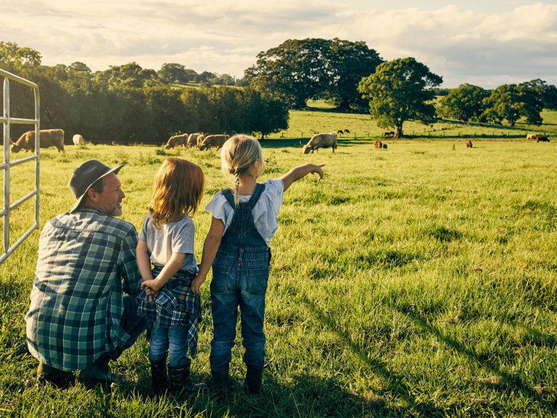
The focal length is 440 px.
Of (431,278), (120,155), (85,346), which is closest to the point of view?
(85,346)

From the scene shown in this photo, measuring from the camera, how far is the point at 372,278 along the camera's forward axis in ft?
16.8

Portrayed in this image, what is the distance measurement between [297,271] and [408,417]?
8.54 feet

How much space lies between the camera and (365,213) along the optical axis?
8530 millimetres

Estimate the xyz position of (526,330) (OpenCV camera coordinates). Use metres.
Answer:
(2.18, 1.07, 3.92)

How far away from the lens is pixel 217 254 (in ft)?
10.3

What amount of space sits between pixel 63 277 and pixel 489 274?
4613mm

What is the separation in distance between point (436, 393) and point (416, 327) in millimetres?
953

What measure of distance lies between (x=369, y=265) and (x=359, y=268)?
0.19 metres

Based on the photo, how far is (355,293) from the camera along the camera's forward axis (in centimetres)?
462

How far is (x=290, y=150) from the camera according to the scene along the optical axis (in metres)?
34.2

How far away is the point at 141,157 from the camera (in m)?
18.0

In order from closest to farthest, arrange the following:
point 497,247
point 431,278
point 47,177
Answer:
1. point 431,278
2. point 497,247
3. point 47,177

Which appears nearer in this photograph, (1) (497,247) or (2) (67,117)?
(1) (497,247)

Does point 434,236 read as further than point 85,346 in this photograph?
Yes

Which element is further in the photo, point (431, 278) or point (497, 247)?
point (497, 247)

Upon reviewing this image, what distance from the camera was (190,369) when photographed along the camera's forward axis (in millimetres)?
3303

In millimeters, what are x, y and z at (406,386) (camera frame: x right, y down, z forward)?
(922, 1276, 3183)

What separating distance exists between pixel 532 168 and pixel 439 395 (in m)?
16.5

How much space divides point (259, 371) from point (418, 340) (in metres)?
1.49

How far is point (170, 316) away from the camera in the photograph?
2.90 m

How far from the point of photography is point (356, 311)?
13.9 ft

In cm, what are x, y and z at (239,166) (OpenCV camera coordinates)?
(-27, -29, 296)
